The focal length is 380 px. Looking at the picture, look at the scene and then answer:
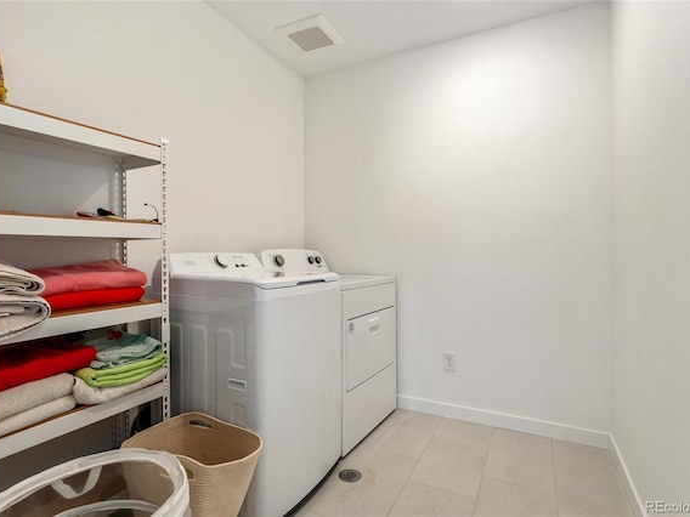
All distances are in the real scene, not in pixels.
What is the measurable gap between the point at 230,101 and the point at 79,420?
1.77 m

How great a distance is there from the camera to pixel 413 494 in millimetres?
1598

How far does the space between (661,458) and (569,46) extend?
1997mm

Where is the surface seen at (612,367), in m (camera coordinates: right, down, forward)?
(1.38, 0.56, 1.99)

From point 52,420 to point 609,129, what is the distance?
8.71 ft

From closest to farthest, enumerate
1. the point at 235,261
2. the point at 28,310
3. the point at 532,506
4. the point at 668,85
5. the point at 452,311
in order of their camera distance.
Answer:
1. the point at 28,310
2. the point at 668,85
3. the point at 532,506
4. the point at 235,261
5. the point at 452,311

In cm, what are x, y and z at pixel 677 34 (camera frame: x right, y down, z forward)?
(93, -63, 108)

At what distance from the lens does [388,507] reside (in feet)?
4.95

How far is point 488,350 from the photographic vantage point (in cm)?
228

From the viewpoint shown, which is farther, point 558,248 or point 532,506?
point 558,248

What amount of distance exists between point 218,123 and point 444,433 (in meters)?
2.16

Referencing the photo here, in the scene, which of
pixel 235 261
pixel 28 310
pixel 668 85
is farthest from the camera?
pixel 235 261

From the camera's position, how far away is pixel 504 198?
2.24m

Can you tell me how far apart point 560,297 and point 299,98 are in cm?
220

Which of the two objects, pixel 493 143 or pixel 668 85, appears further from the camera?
pixel 493 143

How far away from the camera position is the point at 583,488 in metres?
1.66

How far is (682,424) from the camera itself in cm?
103

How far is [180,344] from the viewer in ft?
5.07

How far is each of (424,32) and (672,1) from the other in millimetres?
1404

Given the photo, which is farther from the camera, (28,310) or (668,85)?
(668,85)

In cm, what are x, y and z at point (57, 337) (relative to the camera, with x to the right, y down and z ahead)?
(-99, 27, 127)

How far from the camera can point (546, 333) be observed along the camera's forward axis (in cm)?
215

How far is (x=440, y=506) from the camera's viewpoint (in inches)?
59.9
